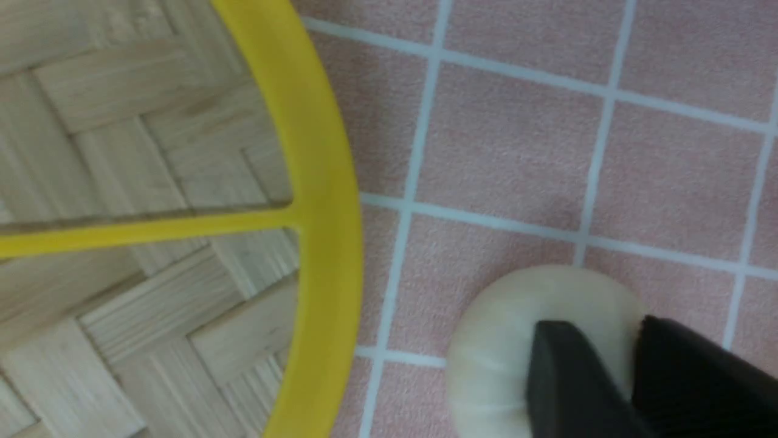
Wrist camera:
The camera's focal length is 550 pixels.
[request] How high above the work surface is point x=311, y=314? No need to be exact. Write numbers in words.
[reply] two centimetres
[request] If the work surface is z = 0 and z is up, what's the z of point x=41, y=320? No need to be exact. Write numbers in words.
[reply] three centimetres
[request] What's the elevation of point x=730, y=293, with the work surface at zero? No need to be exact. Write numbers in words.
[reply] zero centimetres
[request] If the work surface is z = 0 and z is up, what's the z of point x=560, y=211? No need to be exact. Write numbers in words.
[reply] zero centimetres
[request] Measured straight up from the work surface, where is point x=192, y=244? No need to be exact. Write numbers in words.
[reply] two centimetres
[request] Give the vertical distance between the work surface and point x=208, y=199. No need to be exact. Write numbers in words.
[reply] two centimetres
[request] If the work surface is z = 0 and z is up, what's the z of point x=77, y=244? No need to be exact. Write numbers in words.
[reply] two centimetres
